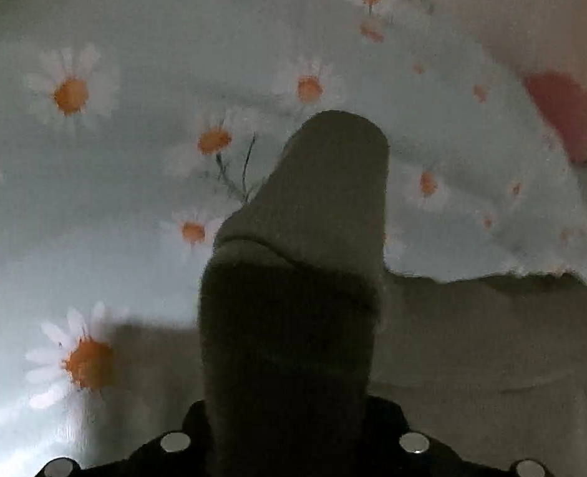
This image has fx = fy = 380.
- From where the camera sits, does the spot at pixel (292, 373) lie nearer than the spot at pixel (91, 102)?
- Yep
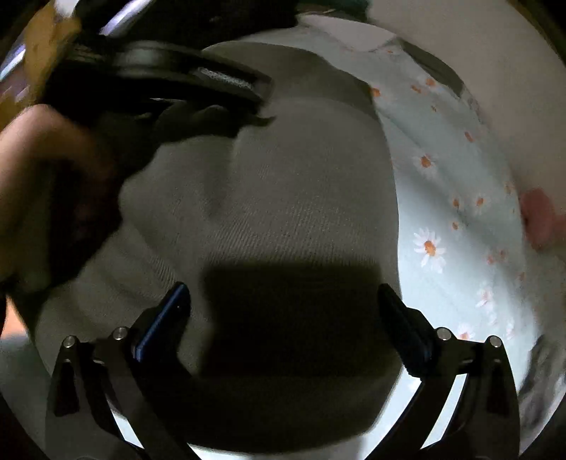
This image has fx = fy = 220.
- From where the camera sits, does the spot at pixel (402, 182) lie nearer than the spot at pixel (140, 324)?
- Nope
